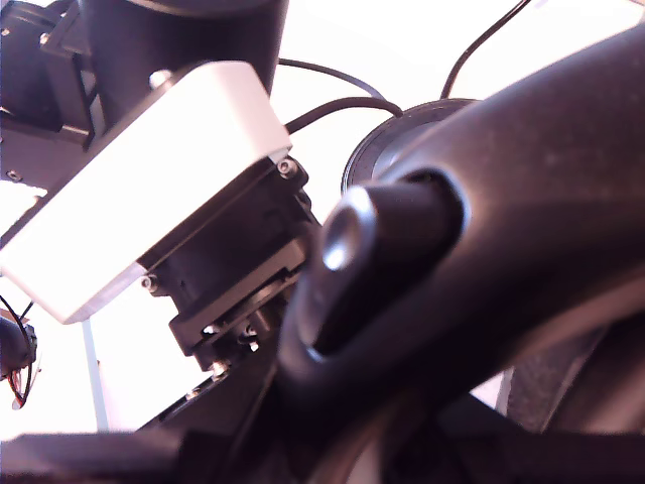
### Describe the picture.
A close-up shows a curved, shiny black handle-like part with a button or lever set in it, in front of black and white robotic machinery with cables against a bright background.

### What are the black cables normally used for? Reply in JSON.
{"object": "black cables", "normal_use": "carrying electrical power or signals"}

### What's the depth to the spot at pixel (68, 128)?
The image puts the spot at pixel (68, 128) at a depth of 7.2 in.

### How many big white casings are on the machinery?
Just one

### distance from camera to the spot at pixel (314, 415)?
Looking through the camera, the spot at pixel (314, 415) is about 3.4 in away.

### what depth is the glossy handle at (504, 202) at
From the lens, the glossy handle at (504, 202) is about 2.5 in away.

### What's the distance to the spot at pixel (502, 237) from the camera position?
The camera sees the spot at pixel (502, 237) at a depth of 2.5 in.

